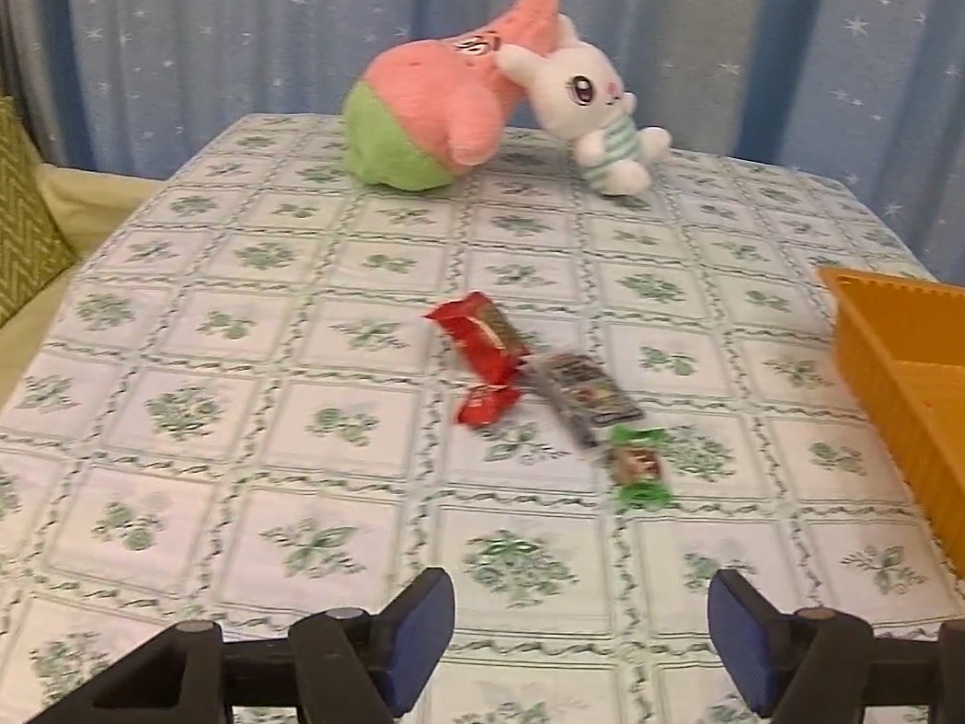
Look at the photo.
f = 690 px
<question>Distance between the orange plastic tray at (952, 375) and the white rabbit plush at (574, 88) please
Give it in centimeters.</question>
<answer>about 41.1 centimeters</answer>
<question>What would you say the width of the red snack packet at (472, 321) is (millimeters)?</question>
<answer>about 34 millimeters</answer>
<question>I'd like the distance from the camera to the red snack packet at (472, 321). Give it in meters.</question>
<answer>about 0.398 meters</answer>
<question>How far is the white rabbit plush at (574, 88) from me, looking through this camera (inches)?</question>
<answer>about 22.3 inches</answer>
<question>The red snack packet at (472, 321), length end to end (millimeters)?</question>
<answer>about 59 millimeters</answer>
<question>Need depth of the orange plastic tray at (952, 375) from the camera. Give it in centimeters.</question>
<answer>about 51.6 centimeters</answer>
